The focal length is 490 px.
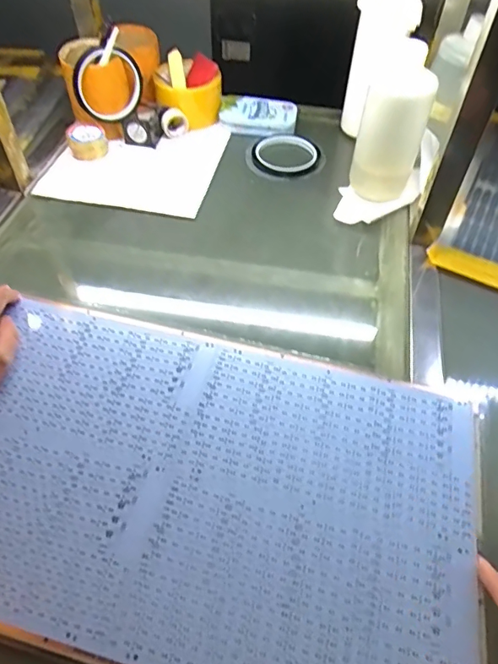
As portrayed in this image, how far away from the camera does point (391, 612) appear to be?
330 mm

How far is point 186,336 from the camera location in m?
0.48

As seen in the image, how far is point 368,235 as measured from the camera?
0.57 meters

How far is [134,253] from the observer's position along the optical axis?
574mm

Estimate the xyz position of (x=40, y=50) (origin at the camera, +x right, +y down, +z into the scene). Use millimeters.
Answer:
(-342, -463, 800)

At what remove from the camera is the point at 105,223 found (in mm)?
591

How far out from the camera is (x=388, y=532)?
1.196 ft

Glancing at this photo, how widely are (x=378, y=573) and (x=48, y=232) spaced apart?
0.49 metres

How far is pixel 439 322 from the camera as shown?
1.662ft

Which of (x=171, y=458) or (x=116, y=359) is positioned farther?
(x=116, y=359)

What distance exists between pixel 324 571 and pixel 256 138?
1.800 ft

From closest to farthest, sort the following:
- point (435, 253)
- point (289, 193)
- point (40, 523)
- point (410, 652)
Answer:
point (410, 652) → point (40, 523) → point (435, 253) → point (289, 193)

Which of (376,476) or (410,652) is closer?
(410,652)

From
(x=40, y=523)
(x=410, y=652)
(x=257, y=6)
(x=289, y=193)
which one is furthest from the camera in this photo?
(x=257, y=6)

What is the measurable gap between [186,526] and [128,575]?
0.168 ft

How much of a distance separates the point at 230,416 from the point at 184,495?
0.08 m

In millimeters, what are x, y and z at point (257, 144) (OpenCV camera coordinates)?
(12, -256, 666)

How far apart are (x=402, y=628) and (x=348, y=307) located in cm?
28.5

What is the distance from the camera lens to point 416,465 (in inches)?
15.65

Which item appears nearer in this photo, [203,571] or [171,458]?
[203,571]

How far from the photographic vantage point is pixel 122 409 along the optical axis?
0.42 meters

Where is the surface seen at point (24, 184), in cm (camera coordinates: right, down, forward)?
(-28.2, -18.5, 61.2)

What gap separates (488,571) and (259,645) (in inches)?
6.53
